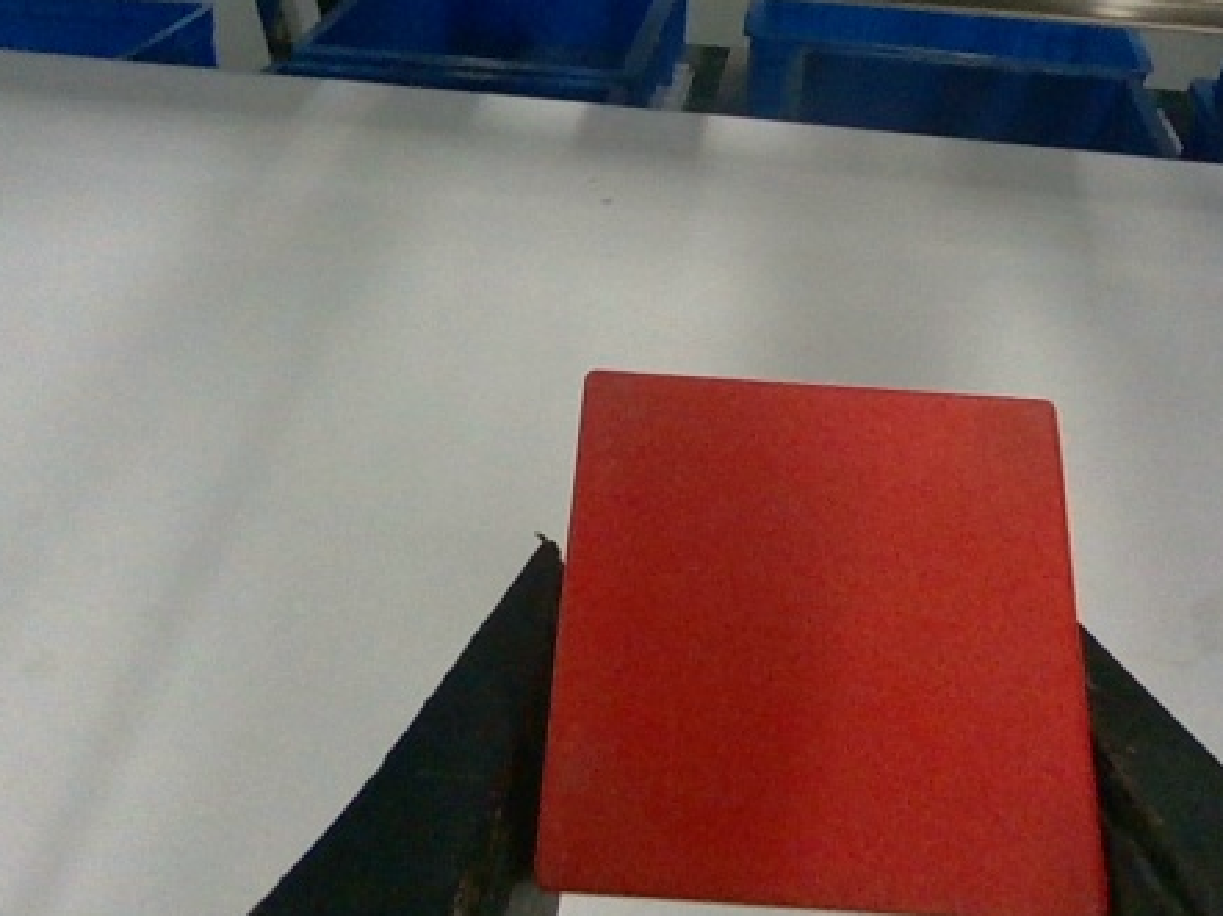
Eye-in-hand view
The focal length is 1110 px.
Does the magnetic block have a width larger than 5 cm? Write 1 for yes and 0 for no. 0
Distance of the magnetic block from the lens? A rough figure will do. About 7 cm.
